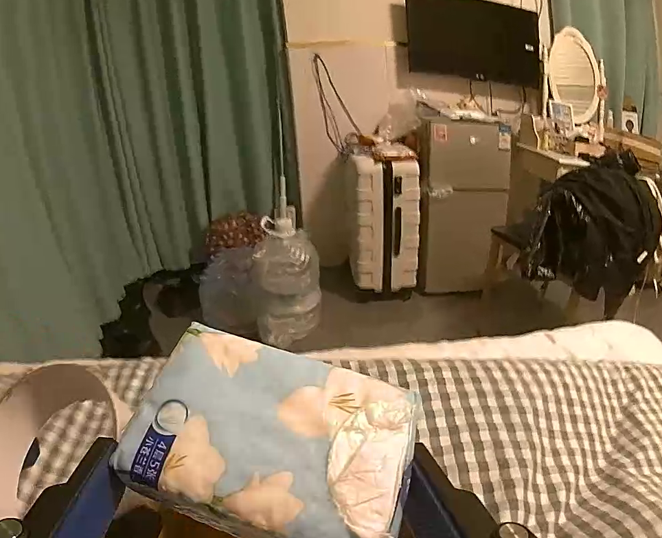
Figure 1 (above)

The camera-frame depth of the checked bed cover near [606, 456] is 0.33 m.
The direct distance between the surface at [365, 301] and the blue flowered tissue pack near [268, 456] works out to 1.81 m.
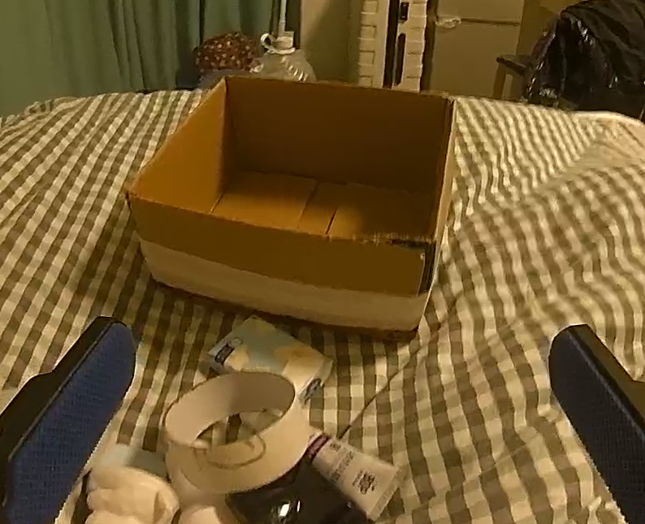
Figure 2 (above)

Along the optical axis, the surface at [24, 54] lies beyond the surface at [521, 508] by 1.04 m.
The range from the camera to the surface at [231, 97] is 0.46 m.
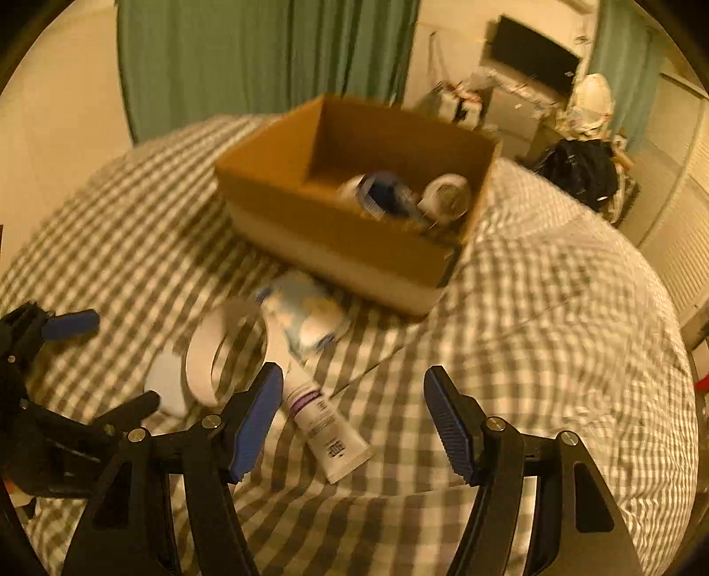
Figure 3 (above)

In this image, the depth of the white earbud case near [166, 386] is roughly 0.17 m.
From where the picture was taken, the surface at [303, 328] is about 0.21 m away.
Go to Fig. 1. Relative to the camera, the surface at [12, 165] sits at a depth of 1.03 m.
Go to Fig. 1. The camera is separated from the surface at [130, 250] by 2.00 m.
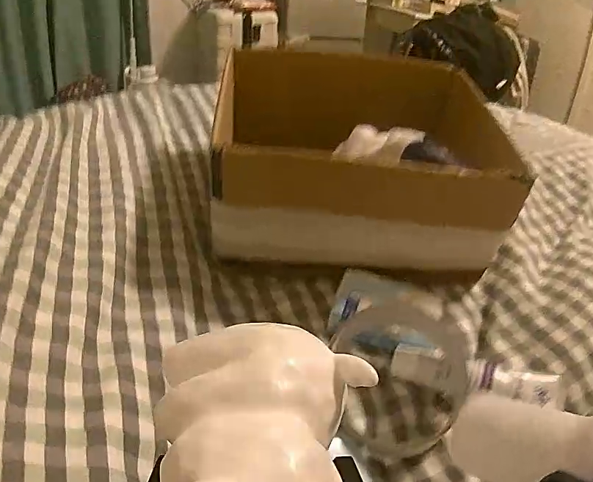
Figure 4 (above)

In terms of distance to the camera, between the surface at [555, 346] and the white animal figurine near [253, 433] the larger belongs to the surface at [555, 346].
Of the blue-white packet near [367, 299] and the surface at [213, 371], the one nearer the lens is the surface at [213, 371].
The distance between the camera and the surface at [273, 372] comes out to 0.09 m.
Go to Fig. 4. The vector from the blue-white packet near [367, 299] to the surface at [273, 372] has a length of 0.21 m.
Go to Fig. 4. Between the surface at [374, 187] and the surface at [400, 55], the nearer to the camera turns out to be the surface at [374, 187].
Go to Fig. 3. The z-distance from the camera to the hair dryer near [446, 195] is 0.22 m.
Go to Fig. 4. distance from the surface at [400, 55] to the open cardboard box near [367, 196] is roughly 1.35 m
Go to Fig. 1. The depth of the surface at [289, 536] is 0.08 m.
